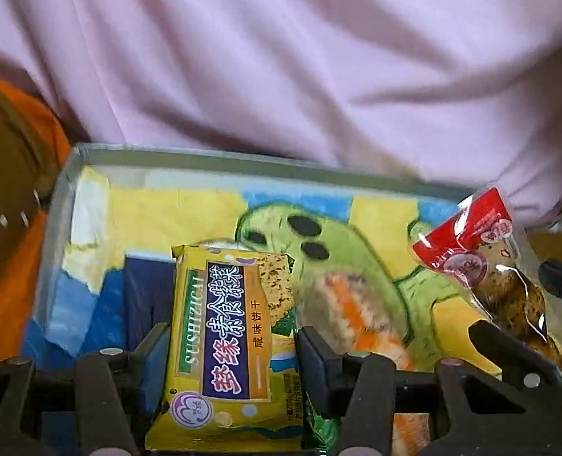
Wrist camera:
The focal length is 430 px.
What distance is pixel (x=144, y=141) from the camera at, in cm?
~28.9 centimeters
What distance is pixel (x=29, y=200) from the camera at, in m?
~0.198 meters
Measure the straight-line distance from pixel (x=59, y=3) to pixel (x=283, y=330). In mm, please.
~241 millimeters
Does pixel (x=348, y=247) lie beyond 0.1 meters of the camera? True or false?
True
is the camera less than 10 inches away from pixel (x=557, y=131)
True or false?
False
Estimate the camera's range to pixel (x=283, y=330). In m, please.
~0.153 meters
